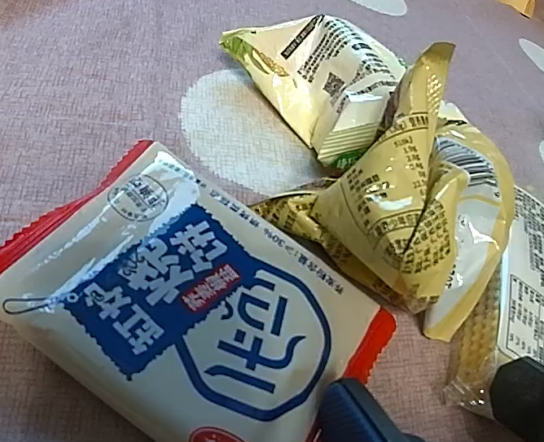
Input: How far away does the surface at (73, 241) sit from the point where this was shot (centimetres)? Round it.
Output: I'd estimate 11 centimetres.
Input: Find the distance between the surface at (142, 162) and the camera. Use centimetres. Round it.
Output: 14 centimetres.
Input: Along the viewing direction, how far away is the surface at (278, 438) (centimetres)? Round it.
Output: It's roughly 10 centimetres from the lens.
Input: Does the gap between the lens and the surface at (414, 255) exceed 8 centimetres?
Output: Yep.
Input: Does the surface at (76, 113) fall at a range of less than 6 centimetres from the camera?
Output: Nope.
